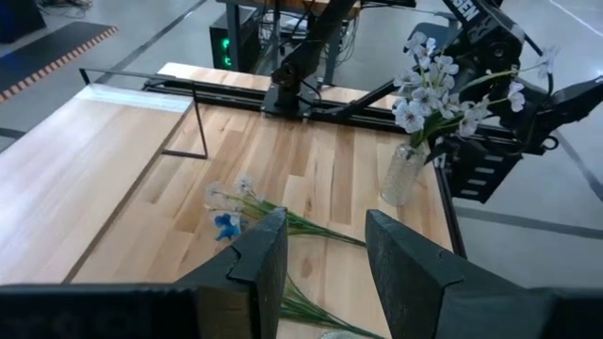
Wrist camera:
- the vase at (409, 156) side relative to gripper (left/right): right
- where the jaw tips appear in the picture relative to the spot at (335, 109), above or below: below
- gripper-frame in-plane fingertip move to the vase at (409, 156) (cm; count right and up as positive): 16.9, -9.8
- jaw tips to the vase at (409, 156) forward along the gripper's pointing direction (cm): 40.2
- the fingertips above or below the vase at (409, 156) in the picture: below
